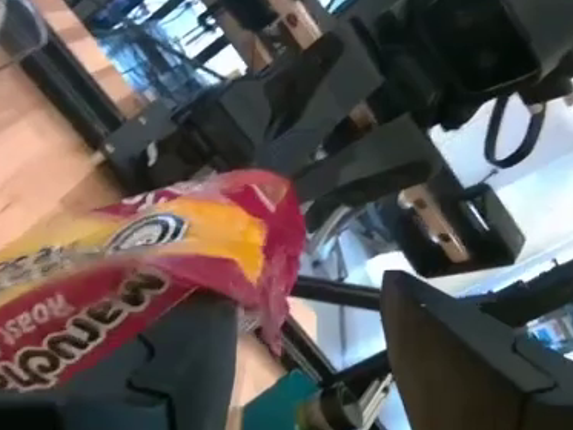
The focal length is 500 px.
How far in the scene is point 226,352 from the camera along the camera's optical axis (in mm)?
88

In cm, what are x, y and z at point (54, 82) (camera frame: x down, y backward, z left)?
(-13.5, -49.4, 23.6)

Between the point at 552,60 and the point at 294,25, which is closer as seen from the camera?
the point at 552,60

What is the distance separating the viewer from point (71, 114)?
50.4cm

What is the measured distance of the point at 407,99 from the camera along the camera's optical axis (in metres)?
0.213

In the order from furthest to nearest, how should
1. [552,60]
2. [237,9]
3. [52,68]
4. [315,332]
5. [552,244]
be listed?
1. [552,244]
2. [315,332]
3. [52,68]
4. [237,9]
5. [552,60]

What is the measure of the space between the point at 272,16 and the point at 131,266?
0.160 meters

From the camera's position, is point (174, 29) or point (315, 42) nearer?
point (315, 42)

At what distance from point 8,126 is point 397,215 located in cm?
35.3

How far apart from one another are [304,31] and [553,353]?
17.5 centimetres

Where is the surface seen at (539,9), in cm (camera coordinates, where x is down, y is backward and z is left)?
(-7.3, -17.8, -9.0)

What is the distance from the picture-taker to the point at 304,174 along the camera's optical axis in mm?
186

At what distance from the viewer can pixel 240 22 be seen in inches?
9.31

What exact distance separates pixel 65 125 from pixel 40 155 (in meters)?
0.066

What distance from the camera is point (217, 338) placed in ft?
0.262

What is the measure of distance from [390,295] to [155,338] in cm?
4.9

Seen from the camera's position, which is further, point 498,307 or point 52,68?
point 498,307

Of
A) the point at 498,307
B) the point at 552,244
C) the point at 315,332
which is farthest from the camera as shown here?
the point at 552,244

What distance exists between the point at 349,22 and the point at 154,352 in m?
0.170

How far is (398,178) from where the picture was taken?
0.206m

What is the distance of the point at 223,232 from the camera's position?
10.9cm

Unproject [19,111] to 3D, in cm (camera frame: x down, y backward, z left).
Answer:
(-9.6, -44.7, 24.7)

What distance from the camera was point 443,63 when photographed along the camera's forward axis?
20.9 centimetres
